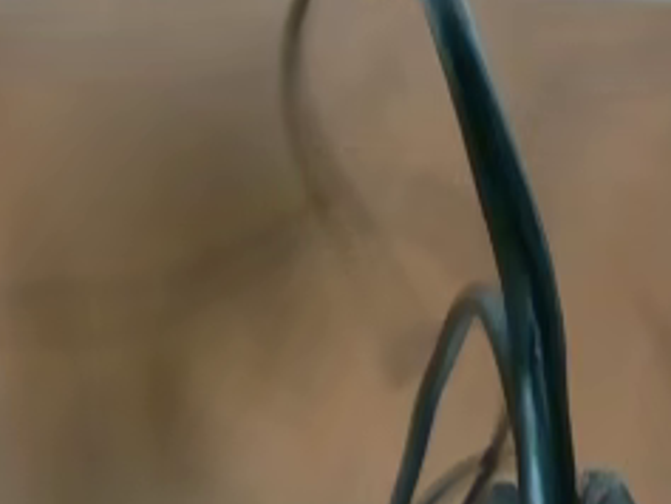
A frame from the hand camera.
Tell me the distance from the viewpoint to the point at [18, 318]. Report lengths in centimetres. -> 64.1 cm
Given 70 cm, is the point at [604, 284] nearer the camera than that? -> yep
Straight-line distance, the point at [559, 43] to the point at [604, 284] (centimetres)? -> 16.8 cm
